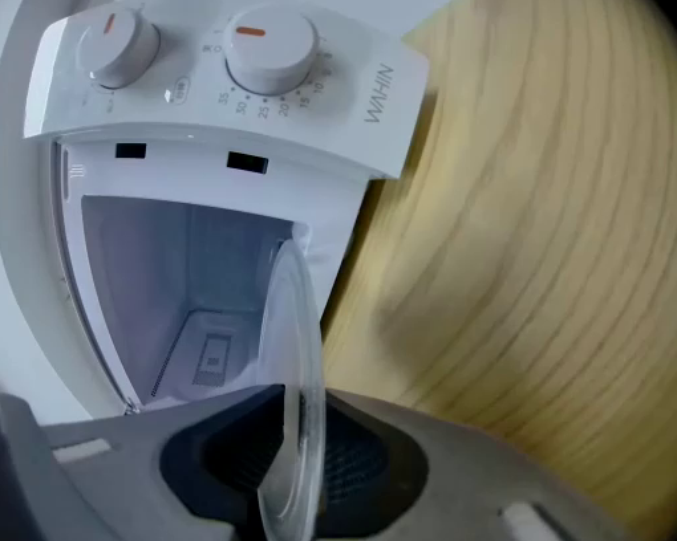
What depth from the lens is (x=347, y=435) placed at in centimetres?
7.0

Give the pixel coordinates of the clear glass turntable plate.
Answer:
(295,391)

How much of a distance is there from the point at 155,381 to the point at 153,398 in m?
0.033

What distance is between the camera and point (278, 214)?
0.138 meters

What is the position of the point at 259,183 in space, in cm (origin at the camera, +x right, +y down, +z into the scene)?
(-5.1, -6.0, 12.5)

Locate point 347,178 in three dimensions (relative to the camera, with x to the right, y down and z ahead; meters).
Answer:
(0.008, -0.068, 0.145)

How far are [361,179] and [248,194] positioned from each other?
3.22 inches

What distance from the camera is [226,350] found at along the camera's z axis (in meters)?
0.348

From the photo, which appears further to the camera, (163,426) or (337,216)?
(337,216)

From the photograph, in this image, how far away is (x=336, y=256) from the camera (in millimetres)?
167

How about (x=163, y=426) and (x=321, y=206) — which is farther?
(x=321, y=206)

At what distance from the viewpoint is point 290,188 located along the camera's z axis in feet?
0.438

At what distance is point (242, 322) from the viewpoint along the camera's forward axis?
0.421m

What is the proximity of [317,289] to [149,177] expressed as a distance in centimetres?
15.8

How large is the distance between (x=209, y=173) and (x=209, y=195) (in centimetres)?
1.5

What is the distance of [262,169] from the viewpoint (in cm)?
12.3

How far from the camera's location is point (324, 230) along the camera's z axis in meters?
0.155
